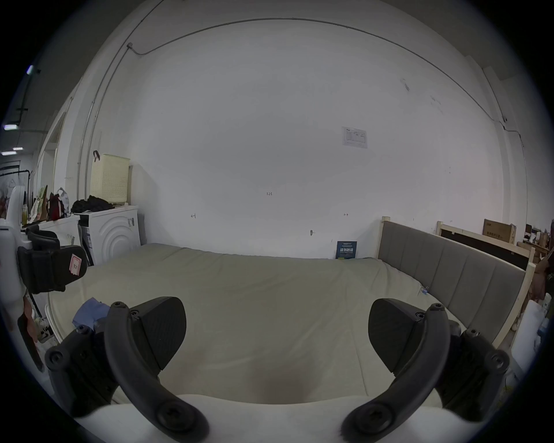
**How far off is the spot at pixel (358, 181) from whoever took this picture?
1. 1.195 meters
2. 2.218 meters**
1. 1.195 meters

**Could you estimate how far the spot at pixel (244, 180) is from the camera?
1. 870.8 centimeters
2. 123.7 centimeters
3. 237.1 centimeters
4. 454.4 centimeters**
2. 123.7 centimeters

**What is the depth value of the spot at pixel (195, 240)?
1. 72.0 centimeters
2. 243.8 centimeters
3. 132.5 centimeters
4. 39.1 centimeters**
3. 132.5 centimeters

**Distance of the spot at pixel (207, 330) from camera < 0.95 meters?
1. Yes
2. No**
1. Yes

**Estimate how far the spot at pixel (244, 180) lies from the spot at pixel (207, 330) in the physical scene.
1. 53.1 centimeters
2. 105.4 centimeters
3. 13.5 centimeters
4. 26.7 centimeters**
2. 105.4 centimeters

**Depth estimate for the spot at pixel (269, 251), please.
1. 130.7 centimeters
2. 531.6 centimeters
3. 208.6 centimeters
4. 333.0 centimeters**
1. 130.7 centimeters

